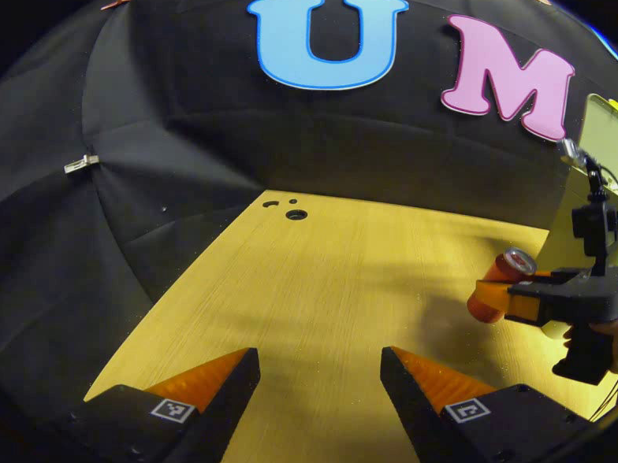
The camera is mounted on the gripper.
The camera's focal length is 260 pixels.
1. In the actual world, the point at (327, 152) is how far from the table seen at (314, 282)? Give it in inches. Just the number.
14.1
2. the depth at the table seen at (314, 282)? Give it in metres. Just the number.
0.414
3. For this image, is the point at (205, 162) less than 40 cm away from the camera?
No.
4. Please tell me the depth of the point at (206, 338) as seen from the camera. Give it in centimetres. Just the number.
29.7
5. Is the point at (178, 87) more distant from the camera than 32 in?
No.
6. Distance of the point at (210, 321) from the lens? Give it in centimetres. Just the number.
32.6
